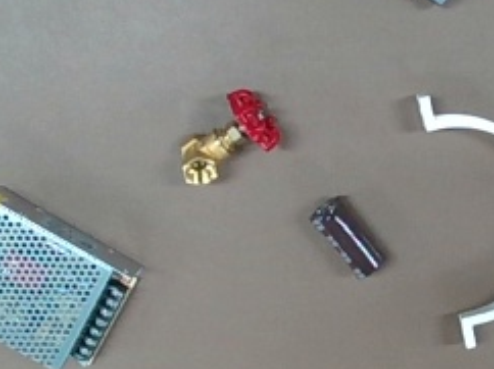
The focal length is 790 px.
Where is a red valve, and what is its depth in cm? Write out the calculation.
Location: (256, 121)
Endpoints: (234, 92), (274, 146)
Apparent span = sqrt((274 - 234)^2 + (146 - 92)^2) = 67 px
Physical span ≈ 4.8 cm
Depth = focal length * physical span / apparent span = 790 * 4.8 / 67 = 56.6 cm
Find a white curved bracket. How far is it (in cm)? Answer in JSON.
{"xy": [437, 121], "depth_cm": 58.3}
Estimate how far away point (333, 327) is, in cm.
63.9
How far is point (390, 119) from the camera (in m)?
0.603
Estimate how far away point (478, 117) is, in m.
0.601
